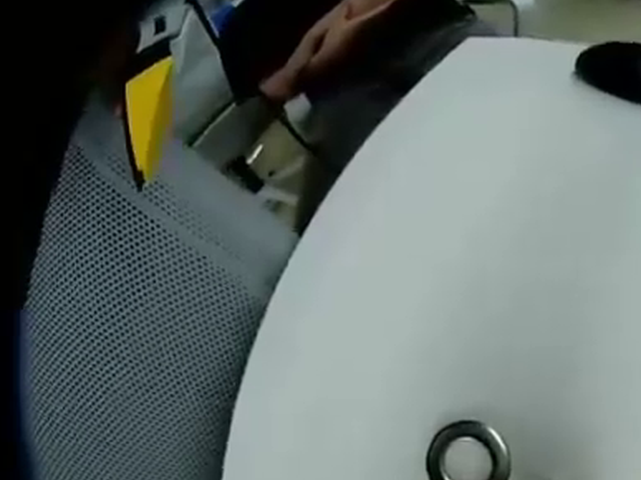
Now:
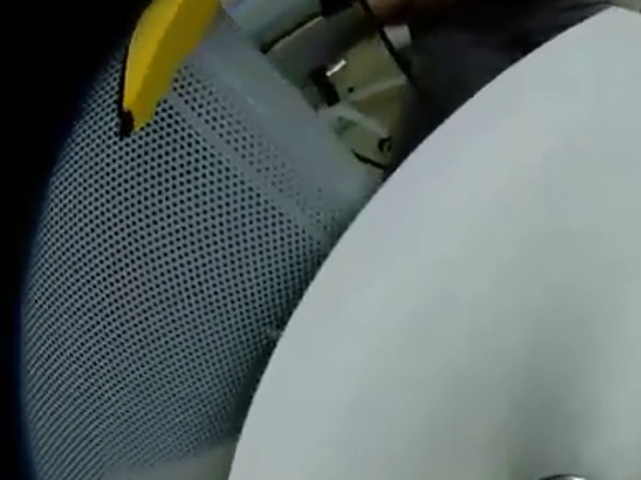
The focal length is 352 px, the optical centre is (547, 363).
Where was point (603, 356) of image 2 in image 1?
[493, 314]
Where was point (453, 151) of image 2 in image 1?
[353, 195]
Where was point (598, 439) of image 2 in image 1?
[505, 381]
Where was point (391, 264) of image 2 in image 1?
[320, 292]
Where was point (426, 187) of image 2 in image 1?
[337, 228]
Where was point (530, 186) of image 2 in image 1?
[415, 204]
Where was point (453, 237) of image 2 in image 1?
[362, 259]
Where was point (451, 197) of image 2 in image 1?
[356, 230]
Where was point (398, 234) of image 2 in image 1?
[321, 269]
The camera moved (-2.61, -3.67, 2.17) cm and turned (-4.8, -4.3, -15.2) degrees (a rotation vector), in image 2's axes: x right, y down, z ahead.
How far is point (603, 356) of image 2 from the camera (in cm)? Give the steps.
In image 1: (493, 314)
Lens distortion: small
Corrected for the turn = (493, 314) rotated by (4.8, 4.3, 15.2) degrees = (538, 275)
Shift in y = 275 - 356 = -81 px
Pixels from centre = 275 - 363 = -88 px
Depth = (focal length × move down - pixels from centre × move ahead) / shift = (352 × (-3.67) - (-88) × 2.17) / (-81) = (-1291.84 - (-190.96)) / (-81) = -1100.88 / (-81) = 13.6 cm
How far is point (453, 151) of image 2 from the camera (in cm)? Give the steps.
In image 1: (353, 195)
Lens distortion: too large to triangulate
Depth ≈ 15.0 cm
